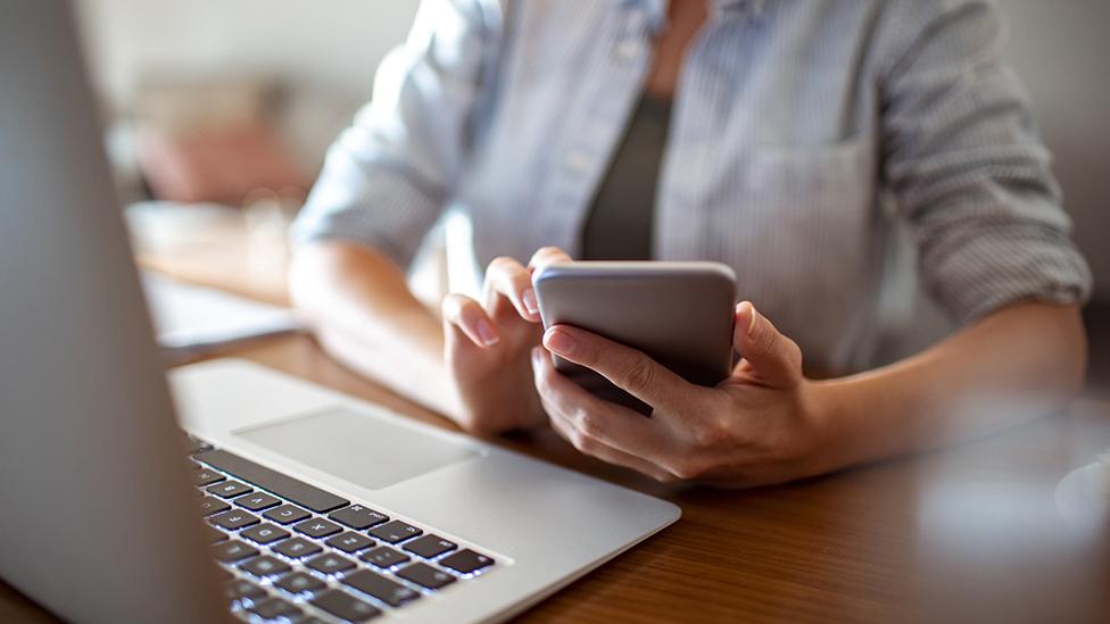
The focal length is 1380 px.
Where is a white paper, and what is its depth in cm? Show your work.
Pixel: (208, 315)
Endpoints: (147, 305), (300, 327)
Size in pixels = sqrt((300 - 147)^2 + (327 - 305)^2) = 155 px
True size ≈ 9.2 cm
Depth = focal length * true size / size in pixels = 1380 * 9.2 / 155 = 81.9 cm
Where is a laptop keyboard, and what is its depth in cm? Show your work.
Pixel: (315, 547)
Endpoints: (201, 510), (472, 581)
Size in pixels = sqrt((472 - 201)^2 + (581 - 510)^2) = 280 px
True size ≈ 9.4 cm
Depth = focal length * true size / size in pixels = 1380 * 9.4 / 280 = 46.3 cm
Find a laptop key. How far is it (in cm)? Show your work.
Pixel: (273, 481)
Endpoints: (201, 452), (344, 506)
Size in pixels = sqrt((344 - 201)^2 + (506 - 452)^2) = 153 px
True size ≈ 5.7 cm
Depth = focal length * true size / size in pixels = 1380 * 5.7 / 153 = 51.4 cm
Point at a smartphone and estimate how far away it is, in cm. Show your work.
Pixel: (644, 316)
Endpoints: (537, 298), (730, 330)
Size in pixels = sqrt((730 - 537)^2 + (330 - 298)^2) = 196 px
True size ≈ 6.9 cm
Depth = focal length * true size / size in pixels = 1380 * 6.9 / 196 = 48.6 cm
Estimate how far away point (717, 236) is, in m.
0.78
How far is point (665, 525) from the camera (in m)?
0.51
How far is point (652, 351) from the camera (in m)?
0.51
